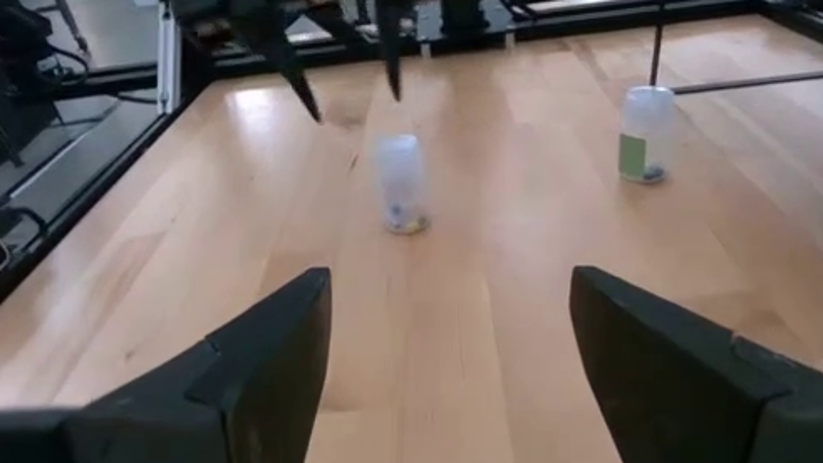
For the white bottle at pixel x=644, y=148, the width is 3.4 centimetres.
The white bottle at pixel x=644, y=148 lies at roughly 37.2 centimetres from the camera.
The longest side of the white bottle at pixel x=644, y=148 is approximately 6.5 centimetres.
